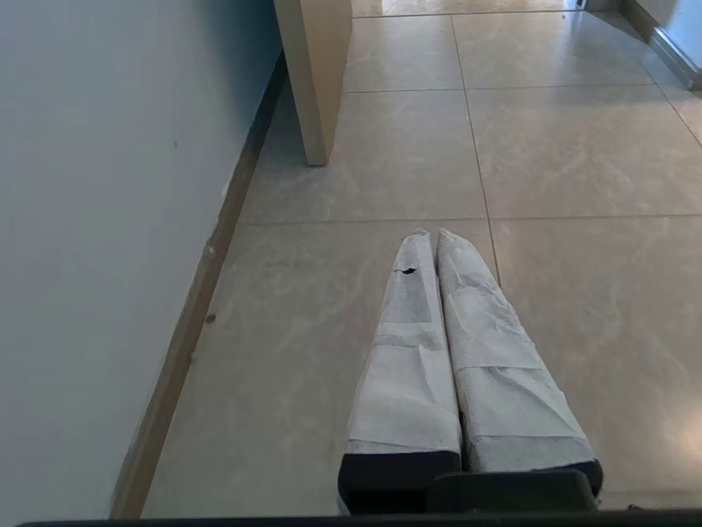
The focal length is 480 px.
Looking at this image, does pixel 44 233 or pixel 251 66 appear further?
pixel 251 66

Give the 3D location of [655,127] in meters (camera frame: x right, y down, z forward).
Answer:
(0.866, -0.386, 1.293)

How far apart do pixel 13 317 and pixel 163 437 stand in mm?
370

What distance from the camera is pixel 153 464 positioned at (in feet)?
2.554

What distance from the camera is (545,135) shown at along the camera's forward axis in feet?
4.303

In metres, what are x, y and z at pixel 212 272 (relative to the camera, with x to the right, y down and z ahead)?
(-0.287, 0.020, 1.029)

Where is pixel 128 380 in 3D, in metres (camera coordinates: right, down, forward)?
(-0.326, 0.174, 0.731)

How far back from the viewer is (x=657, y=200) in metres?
1.093

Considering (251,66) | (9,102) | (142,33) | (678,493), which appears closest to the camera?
(9,102)

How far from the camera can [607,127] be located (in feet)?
4.309

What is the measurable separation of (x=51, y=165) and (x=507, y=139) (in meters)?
1.098

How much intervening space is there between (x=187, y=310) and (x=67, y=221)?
344 mm

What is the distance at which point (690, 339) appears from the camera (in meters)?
0.834

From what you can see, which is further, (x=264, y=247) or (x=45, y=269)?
(x=264, y=247)

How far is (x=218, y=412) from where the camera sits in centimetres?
84.1

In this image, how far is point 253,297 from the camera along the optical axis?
1.012m

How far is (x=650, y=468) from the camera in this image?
0.695 m

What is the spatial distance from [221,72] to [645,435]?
1133 millimetres

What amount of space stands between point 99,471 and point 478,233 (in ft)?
2.679

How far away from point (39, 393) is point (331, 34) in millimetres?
1189

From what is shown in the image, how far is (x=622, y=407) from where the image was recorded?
76.4 centimetres

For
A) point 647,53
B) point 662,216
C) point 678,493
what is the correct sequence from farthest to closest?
point 647,53 > point 662,216 > point 678,493
